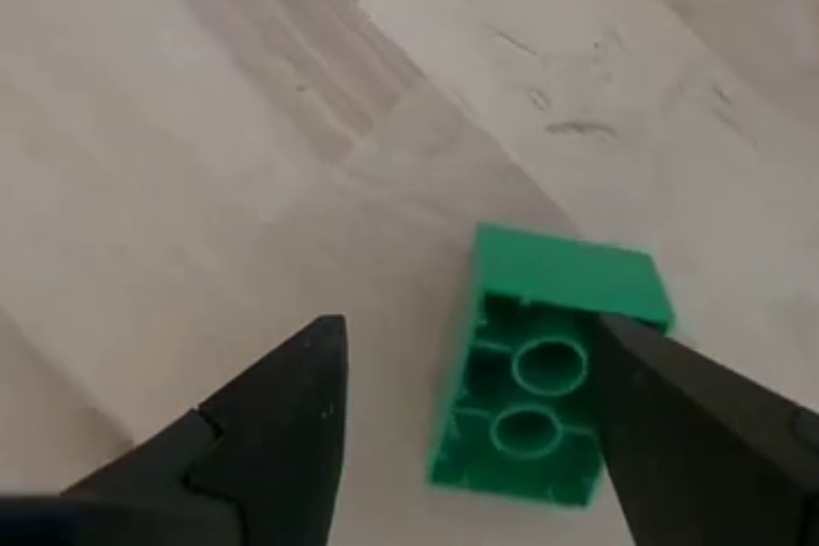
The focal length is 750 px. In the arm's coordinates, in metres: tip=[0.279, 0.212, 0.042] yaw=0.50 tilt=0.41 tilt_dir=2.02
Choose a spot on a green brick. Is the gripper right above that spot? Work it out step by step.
Green brick: at (540, 393)
Going straight down, the gripper lands at: (446, 324)
Offset right in the picture: about 0.017 m
Offset up in the picture: about -0.011 m
Picture right, in the arm's axes = (cos(yaw), sin(yaw)) = (cos(0.50), sin(0.50)) = (0.878, 0.479)
Picture up, in the arm's axes = (-sin(yaw), cos(yaw)) = (-0.479, 0.878)
Move = offset right * picture right + offset up * picture up = 0.017 * (0.878, 0.479) + (-0.011) * (-0.479, 0.878) = (0.020, -0.002) m
Target = tip + move = (0.279, 0.212) + (0.020, -0.002) = (0.299, 0.210) m
Length of the move = sqrt(0.020^2 + (-0.002)^2) = 0.02010 m
Lined up (within 0.02 m)? 0.02010 >= 0.02, so no
